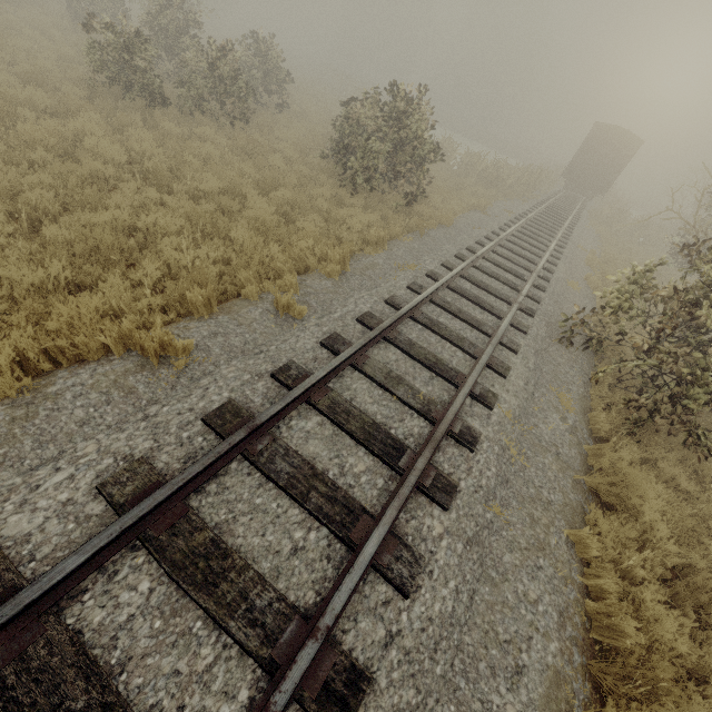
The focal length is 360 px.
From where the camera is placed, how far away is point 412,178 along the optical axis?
1284 centimetres

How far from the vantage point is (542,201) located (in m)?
21.9

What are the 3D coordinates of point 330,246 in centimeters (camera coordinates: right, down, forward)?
(-54, -235, 765)

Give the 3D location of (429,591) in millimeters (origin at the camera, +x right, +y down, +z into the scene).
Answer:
(641, 2040, 3086)

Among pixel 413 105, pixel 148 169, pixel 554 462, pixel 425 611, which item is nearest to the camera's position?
pixel 425 611

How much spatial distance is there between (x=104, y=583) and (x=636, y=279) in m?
9.10

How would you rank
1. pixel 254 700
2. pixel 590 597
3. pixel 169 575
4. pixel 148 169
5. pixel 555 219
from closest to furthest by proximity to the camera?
1. pixel 254 700
2. pixel 169 575
3. pixel 590 597
4. pixel 148 169
5. pixel 555 219

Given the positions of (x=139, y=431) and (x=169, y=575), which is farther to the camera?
(x=139, y=431)

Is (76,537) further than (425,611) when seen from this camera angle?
No

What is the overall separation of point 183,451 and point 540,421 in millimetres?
5100

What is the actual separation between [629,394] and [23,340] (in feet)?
32.3

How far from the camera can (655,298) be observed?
6.71 meters

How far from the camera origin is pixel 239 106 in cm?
1336

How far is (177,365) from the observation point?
4.13 metres

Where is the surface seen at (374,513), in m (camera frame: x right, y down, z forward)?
(0.18, 1.53, 3.46)

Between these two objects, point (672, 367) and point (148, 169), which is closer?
point (672, 367)

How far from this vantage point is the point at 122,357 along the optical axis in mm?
4090

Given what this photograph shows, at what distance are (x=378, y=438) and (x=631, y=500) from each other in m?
3.65

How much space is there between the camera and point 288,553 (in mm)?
2953

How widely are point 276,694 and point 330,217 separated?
31.4ft

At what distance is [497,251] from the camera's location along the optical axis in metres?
11.0

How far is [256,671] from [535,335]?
7.34 metres

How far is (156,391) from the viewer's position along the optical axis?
386cm
